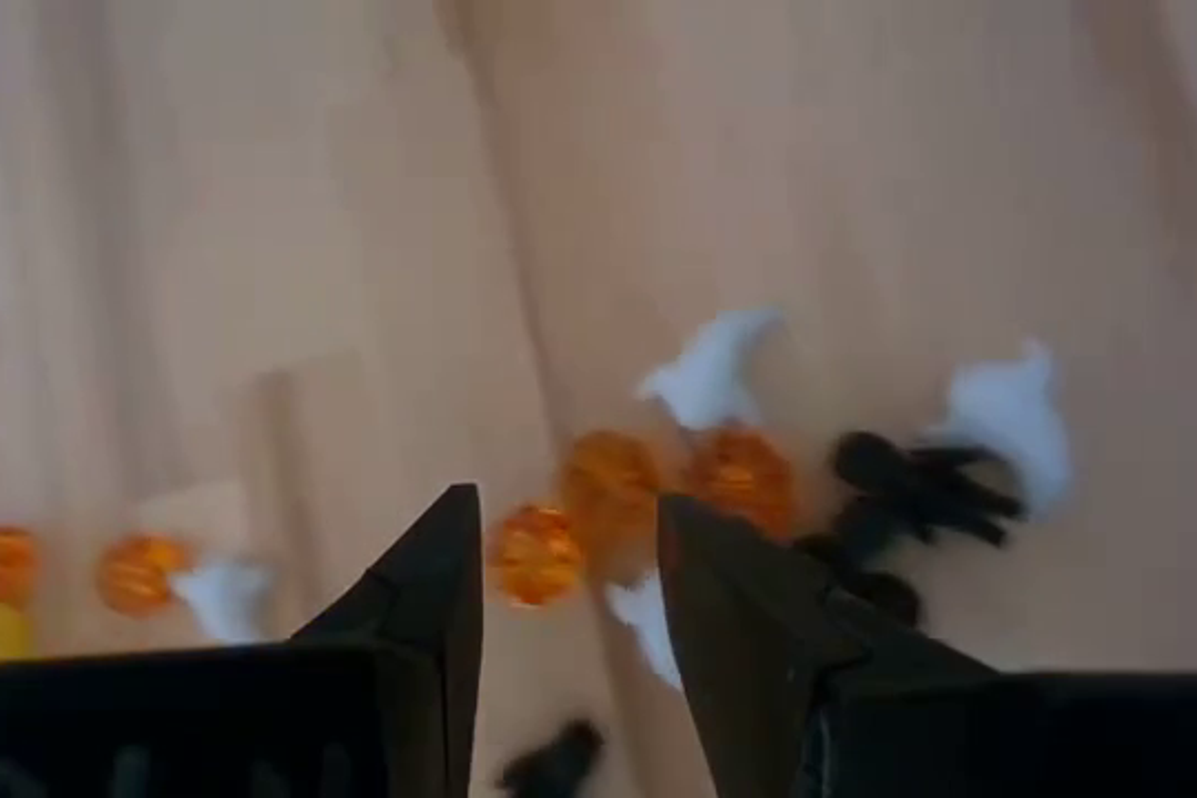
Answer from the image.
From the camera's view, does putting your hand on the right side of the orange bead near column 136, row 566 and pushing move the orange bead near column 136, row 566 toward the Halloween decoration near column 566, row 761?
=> no
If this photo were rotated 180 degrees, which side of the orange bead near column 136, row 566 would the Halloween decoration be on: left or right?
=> left
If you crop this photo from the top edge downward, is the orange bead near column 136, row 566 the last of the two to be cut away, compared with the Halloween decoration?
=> no
